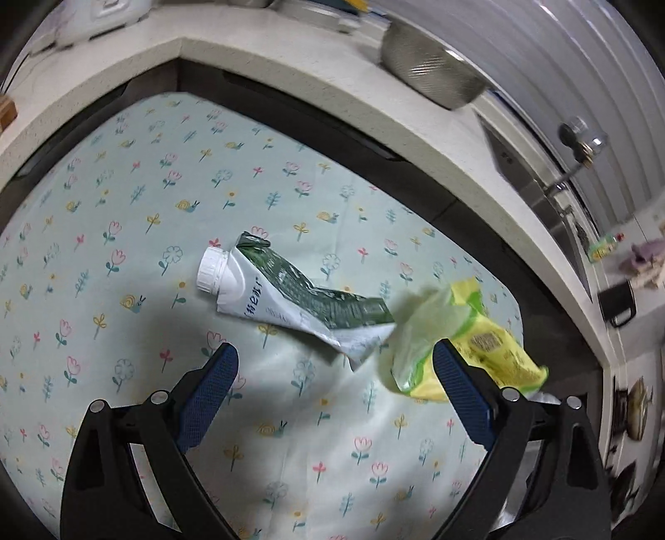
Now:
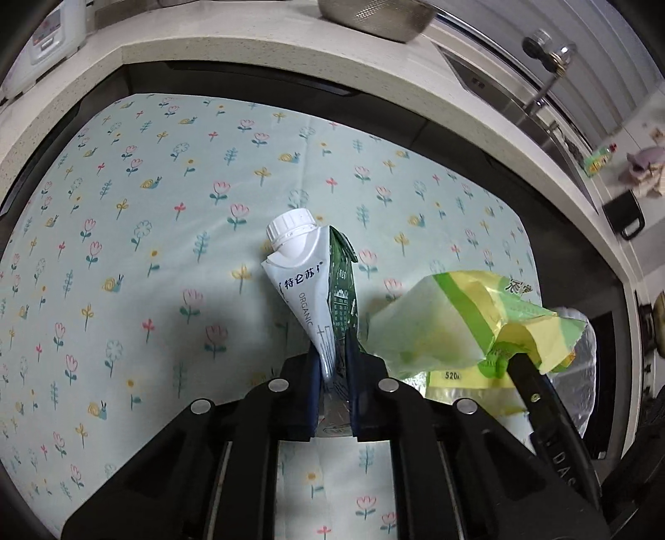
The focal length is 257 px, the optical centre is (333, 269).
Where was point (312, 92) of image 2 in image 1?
[358, 147]
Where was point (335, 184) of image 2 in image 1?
[366, 255]
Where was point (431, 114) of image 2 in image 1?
[462, 195]
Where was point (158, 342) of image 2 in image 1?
[174, 374]
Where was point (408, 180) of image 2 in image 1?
[429, 261]
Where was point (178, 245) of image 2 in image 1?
hidden
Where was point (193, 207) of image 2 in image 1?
[227, 246]
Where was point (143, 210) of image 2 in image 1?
[175, 233]
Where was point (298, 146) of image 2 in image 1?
[337, 206]
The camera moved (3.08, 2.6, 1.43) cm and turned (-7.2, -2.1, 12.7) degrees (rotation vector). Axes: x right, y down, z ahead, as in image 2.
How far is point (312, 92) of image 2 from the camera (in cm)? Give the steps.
Match in image 1: (358, 147)
Lens distortion: too large to triangulate
Depth by eye ~ 27.6 cm
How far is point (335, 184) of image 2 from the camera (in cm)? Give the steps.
Match in image 1: (366, 255)
Lens distortion: small
Corrected for the turn = (366, 255) rotated by (7.2, 2.1, -12.7) degrees = (369, 214)
Disparity in x = 369 - 335 = 34 px
Pixels from centre = 369 - 333 = 36 px
Depth = (focal length * move right - pixels from centre * move ahead) / disparity = (257 * 3.08 - 36 * 1.43) / 34 = (791.56 - 51.48) / 34 = 740.08 / 34 = 21.8 cm
